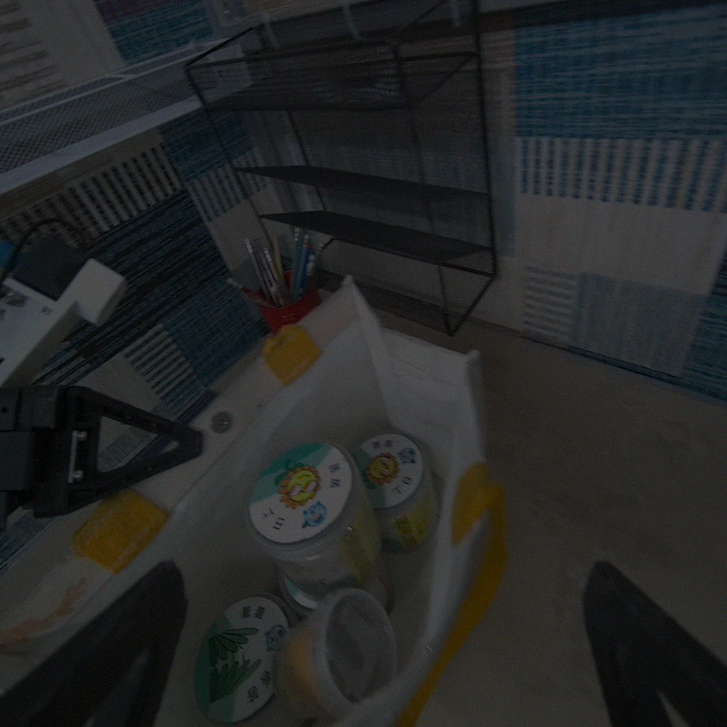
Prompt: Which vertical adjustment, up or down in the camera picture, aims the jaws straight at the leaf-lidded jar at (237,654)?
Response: down

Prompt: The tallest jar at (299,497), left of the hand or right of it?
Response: left

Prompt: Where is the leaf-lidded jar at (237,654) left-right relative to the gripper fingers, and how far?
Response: 112mm left

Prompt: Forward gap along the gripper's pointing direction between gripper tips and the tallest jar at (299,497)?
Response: approx. 155mm

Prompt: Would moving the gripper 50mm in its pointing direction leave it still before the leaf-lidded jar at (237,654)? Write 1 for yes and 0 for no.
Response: 1

